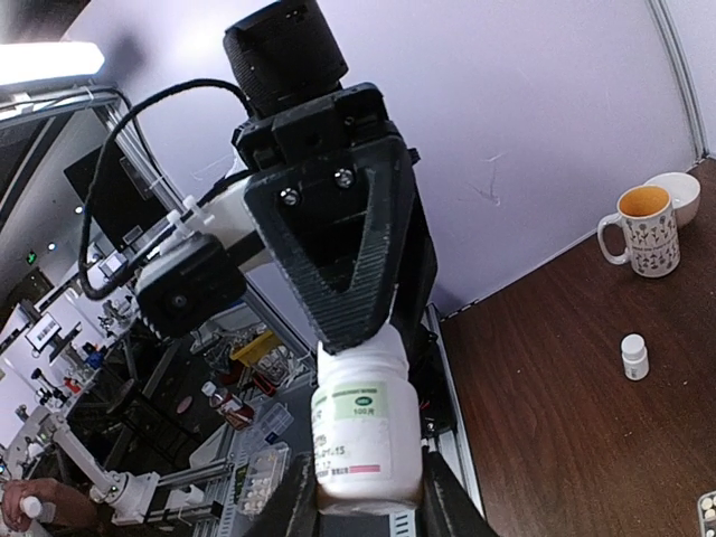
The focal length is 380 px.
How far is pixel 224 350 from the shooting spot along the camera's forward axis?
1.017 meters

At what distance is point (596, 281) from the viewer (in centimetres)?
54.7

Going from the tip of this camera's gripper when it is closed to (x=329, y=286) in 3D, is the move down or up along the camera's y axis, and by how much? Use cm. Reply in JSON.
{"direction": "up", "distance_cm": 4.9}

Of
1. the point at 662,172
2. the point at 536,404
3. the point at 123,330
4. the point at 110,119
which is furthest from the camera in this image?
the point at 123,330

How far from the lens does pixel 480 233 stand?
70.5 centimetres

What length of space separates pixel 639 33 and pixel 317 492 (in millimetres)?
867

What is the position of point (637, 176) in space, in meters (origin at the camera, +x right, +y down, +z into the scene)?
(0.575, -0.188, 0.640)

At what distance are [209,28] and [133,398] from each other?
251.3 cm

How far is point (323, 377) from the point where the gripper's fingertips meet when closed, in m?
0.028

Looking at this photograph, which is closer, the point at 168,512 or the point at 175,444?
the point at 168,512

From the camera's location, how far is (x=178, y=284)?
0.158 m

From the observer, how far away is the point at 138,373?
3.353 meters

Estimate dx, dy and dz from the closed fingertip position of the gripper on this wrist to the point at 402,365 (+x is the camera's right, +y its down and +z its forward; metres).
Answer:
(0.009, -0.028, 0.008)

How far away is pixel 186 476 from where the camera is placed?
72.5cm

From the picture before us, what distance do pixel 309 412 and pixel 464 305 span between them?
1.278ft

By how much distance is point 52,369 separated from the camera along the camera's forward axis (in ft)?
8.231

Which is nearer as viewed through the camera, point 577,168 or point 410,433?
point 410,433

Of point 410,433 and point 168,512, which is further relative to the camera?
point 168,512

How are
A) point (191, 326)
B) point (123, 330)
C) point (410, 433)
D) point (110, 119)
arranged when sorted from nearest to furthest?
1. point (410, 433)
2. point (191, 326)
3. point (110, 119)
4. point (123, 330)

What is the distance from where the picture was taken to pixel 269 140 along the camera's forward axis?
5.89 inches

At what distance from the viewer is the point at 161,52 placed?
0.536 metres

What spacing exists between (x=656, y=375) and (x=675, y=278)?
0.576ft

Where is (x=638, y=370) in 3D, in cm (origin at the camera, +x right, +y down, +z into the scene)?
(33.6, 12.8, 36.8)

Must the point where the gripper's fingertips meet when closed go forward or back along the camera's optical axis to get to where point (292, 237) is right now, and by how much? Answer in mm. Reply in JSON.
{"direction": "forward", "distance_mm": 30}

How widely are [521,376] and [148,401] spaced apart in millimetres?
2666

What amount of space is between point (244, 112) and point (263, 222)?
0.560 meters

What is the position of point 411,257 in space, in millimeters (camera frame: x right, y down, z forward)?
(20, -3, 161)
